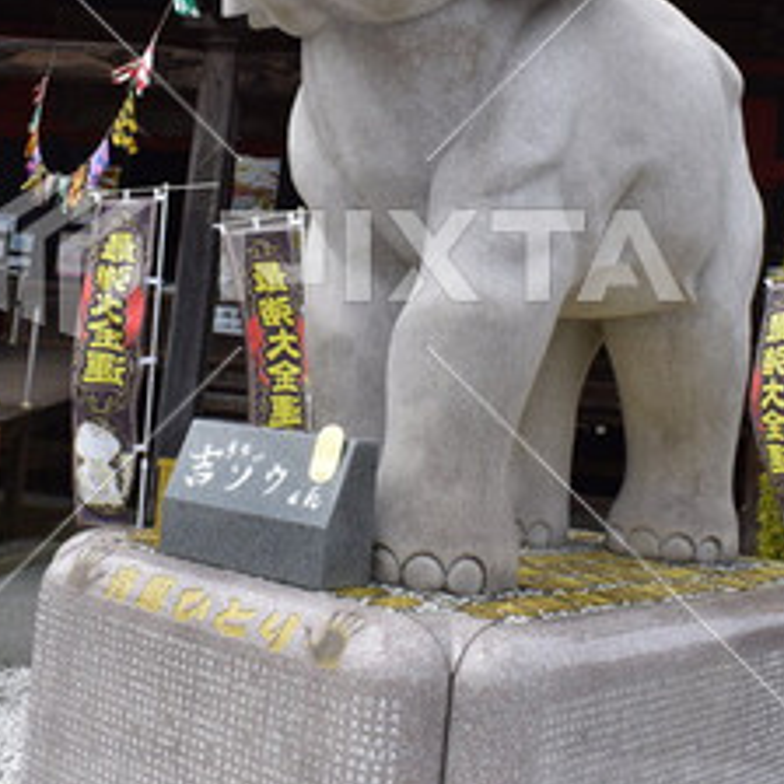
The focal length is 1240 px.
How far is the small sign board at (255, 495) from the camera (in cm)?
204.1
